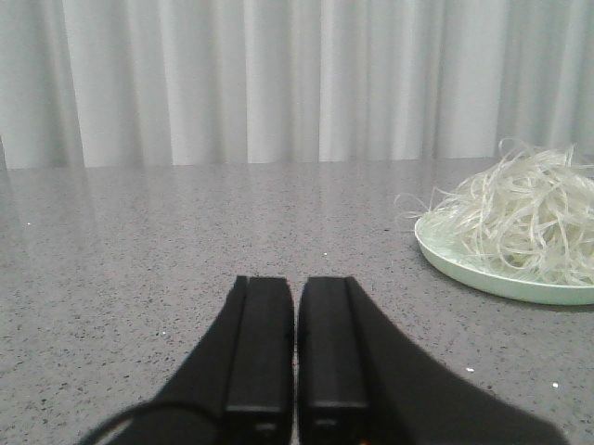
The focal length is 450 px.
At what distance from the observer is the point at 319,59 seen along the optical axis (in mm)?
758

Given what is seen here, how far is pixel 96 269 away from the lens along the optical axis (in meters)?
0.406

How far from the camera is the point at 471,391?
0.071m

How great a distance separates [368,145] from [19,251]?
0.572m

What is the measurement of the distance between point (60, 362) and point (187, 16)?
0.606 meters

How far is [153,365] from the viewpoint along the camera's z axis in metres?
0.275

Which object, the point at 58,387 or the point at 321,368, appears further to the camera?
the point at 58,387

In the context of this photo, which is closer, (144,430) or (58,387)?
(144,430)

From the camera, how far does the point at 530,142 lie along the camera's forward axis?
31.80 inches

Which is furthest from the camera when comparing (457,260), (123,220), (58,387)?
(123,220)

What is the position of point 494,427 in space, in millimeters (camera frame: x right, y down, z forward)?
(26, 30, 61)

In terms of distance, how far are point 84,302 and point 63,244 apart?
0.143 m

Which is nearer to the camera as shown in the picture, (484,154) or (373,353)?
(373,353)

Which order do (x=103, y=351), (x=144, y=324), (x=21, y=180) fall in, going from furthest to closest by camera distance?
1. (x=21, y=180)
2. (x=144, y=324)
3. (x=103, y=351)

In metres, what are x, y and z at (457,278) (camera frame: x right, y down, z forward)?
(0.124, 0.060, 0.357)

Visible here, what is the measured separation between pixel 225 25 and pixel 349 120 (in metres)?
0.261

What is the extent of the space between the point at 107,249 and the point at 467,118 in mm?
619

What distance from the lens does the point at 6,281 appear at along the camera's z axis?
389 millimetres

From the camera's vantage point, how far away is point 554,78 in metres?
0.770

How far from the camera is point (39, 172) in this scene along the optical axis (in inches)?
30.91

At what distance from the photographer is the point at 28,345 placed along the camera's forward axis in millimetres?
298

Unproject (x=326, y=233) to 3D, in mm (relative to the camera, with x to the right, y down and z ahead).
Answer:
(30, 33, 473)

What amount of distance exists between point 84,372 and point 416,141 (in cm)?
65.7
